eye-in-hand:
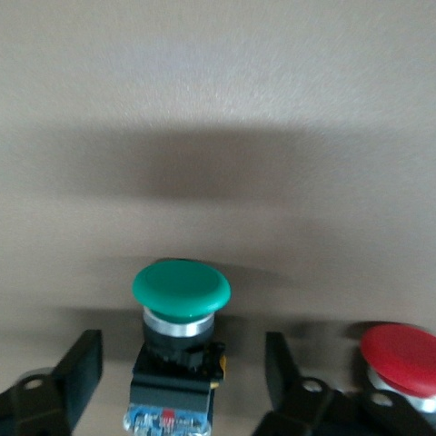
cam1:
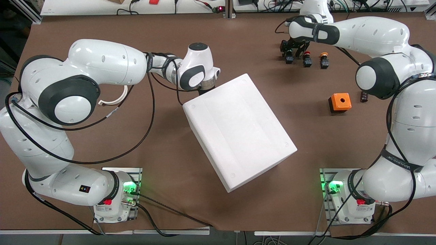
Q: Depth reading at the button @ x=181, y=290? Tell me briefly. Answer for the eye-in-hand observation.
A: Roughly 13.4 centimeters from the viewpoint.
